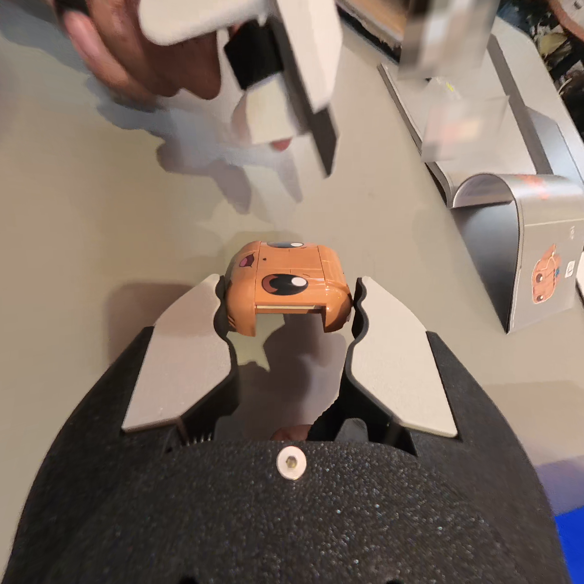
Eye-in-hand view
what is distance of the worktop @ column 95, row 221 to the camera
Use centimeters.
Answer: 13.8
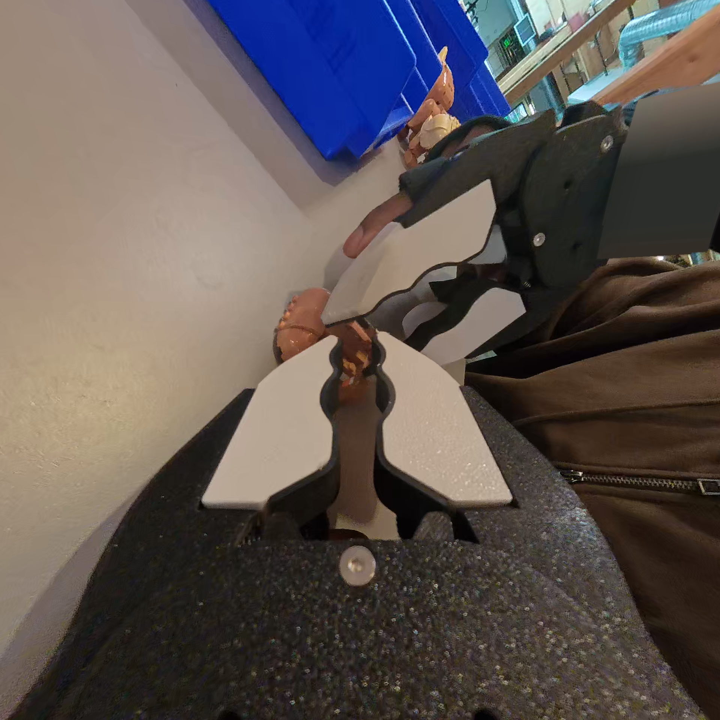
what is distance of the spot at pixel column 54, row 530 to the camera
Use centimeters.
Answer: 8.5
